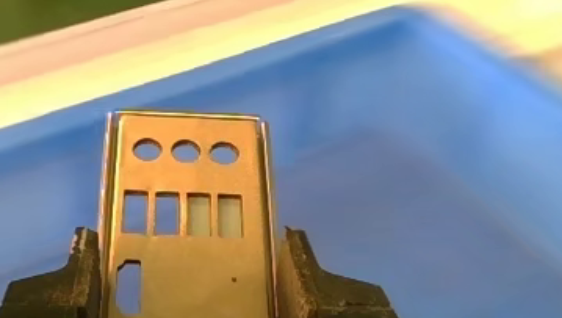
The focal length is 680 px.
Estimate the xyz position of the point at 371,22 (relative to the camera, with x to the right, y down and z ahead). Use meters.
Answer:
(0.044, -0.068, 0.374)

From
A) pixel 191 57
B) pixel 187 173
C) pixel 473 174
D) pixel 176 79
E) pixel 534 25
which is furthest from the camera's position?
pixel 534 25

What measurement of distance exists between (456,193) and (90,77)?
0.22 m

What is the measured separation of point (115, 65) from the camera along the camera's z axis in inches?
16.96

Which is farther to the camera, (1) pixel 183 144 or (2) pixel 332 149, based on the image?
(2) pixel 332 149

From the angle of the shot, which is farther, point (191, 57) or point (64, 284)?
point (191, 57)

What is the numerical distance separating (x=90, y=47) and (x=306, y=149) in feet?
0.54

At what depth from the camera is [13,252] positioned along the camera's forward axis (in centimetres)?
28.5

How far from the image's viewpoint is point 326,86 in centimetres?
37.2

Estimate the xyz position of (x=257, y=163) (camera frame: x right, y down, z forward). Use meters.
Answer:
(-0.007, 0.001, 0.183)

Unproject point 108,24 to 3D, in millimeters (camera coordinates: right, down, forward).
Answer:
(-116, -90, 459)

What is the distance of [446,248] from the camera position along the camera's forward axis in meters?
0.34

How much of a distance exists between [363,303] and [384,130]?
27.5cm

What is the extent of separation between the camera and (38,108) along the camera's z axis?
0.39 metres

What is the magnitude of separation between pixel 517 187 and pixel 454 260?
0.175 feet

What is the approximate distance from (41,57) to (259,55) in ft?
0.54

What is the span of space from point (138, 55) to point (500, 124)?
8.57 inches

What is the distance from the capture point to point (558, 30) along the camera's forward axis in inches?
21.45

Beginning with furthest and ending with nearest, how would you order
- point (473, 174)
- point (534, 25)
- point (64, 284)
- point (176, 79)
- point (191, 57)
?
point (534, 25) > point (191, 57) > point (473, 174) > point (176, 79) > point (64, 284)

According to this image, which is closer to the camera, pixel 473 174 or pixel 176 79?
pixel 176 79

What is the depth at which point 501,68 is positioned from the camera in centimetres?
36.2

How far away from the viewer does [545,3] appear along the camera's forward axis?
0.57m

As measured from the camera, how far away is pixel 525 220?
36.0 cm
